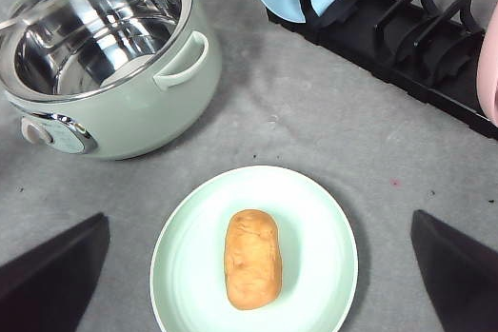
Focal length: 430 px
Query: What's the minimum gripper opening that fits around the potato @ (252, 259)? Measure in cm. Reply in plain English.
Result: To grasp the potato @ (252, 259), the gripper must open about 5.1 centimeters.
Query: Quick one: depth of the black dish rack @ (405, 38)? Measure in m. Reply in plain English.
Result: Along the camera's viewing axis, the black dish rack @ (405, 38) is 0.526 meters out.
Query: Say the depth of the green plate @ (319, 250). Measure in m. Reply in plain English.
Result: The distance from the camera to the green plate @ (319, 250) is 0.417 meters.
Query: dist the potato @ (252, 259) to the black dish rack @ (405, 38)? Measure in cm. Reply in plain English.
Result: Straight-line distance, the potato @ (252, 259) to the black dish rack @ (405, 38): 32.3 centimeters.
